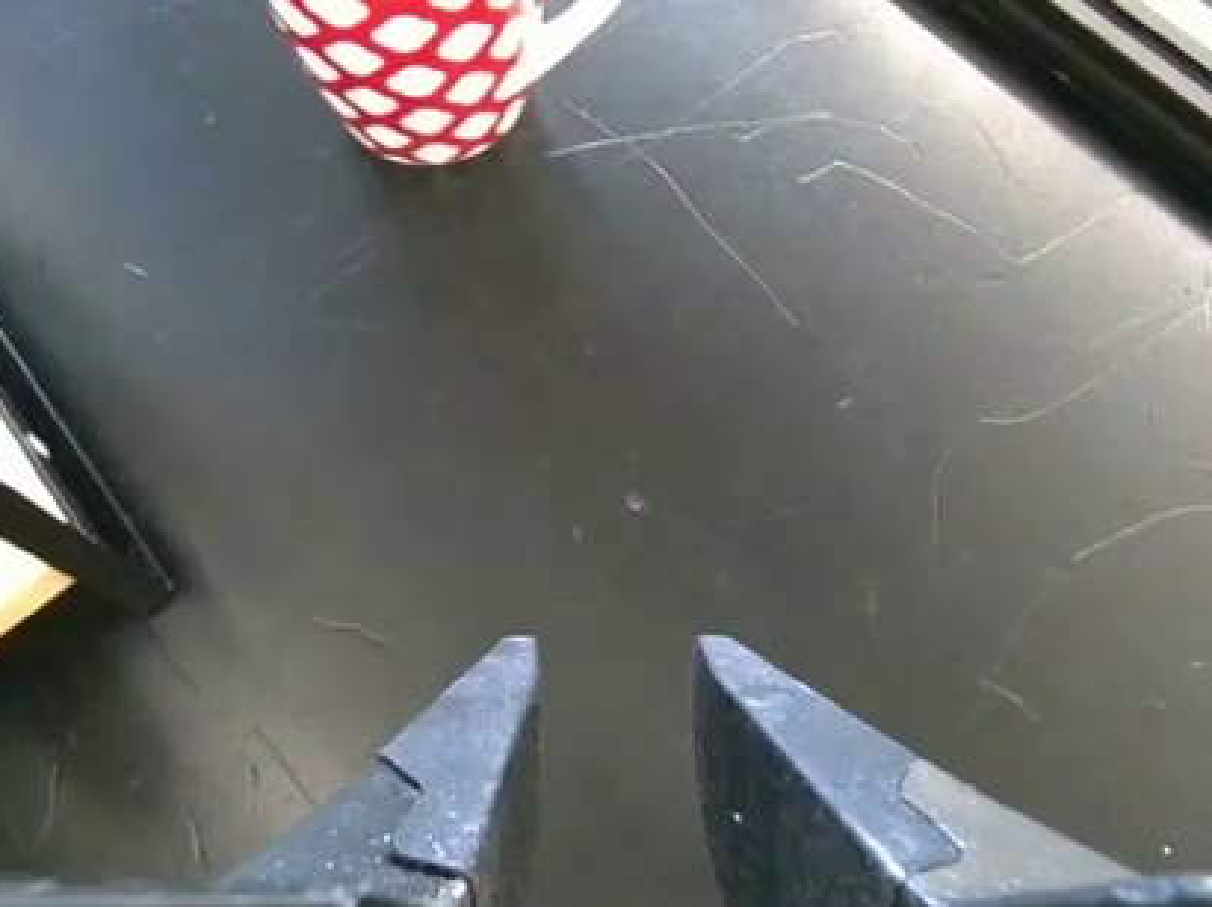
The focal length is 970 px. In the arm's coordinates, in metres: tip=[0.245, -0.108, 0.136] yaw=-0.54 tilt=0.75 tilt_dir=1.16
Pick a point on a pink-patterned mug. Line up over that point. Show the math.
Pink-patterned mug: pixel (421, 63)
Where the gripper would land: (656, 817)
Offset right in the image ≈ -0.054 m
Offset up in the image ≈ 0.187 m
Image right, in the arm's axes = (cos(yaw), sin(yaw)) = (cos(-0.54), sin(-0.54)) = (0.858, -0.514)
Image up, in the arm's axes = (-sin(yaw), cos(yaw)) = (0.514, 0.858)
Move = offset right × image right + offset up × image up = -0.054 × (0.858, -0.514) + 0.187 × (0.514, 0.858) = (0.050, 0.188) m
New position = tip + move = (0.245, -0.108) + (0.050, 0.188) = (0.295, 0.080) m
Distance to move = √(0.050² + 0.188²) = 0.195 m
Lined up before moving (within 0.02 m)? 0.195 ≥ 0.02, so no
